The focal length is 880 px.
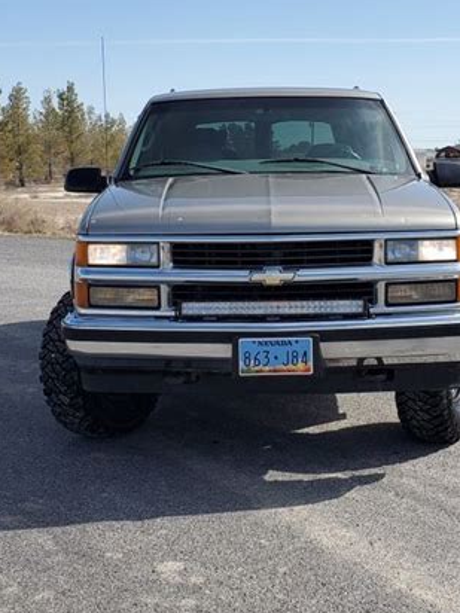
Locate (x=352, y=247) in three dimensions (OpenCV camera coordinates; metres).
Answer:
(0.55, -0.27, 3.97)

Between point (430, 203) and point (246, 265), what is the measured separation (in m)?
0.98

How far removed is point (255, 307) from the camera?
13.0 ft

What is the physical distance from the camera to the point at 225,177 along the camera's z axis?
4889mm

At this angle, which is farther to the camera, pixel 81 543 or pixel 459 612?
pixel 81 543

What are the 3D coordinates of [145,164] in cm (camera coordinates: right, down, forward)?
(-52, -87, 535)

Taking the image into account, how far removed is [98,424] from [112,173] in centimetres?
170

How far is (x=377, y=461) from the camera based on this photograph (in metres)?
4.39

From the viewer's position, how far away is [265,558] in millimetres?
3374

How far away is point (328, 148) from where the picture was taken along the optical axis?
529cm

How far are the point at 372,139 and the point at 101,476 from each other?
260cm

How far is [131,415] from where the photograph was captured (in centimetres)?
495

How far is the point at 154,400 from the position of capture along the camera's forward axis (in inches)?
205

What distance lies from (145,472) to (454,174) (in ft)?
8.48

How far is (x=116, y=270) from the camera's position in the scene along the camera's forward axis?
4.09 metres

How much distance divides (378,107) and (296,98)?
0.56 m

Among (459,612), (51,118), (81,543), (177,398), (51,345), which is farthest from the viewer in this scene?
(51,118)

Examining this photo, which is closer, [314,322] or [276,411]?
[314,322]

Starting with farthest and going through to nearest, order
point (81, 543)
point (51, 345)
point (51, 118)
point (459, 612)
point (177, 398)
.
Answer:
1. point (51, 118)
2. point (177, 398)
3. point (51, 345)
4. point (81, 543)
5. point (459, 612)

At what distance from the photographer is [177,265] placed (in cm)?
405

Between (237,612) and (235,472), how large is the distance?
1314mm

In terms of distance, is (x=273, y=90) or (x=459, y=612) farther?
(x=273, y=90)

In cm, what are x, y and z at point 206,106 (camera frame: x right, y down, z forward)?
(-15, -128, 557)
